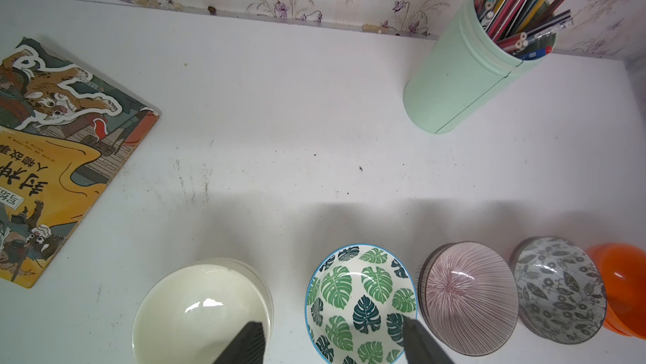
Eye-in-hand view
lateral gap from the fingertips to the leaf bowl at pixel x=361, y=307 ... 33 millimeters to the right
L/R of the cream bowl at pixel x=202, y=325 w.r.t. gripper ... Left
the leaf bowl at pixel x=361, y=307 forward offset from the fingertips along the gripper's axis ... 141 millimeters
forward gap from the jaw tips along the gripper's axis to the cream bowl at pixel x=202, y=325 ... 102 millimeters
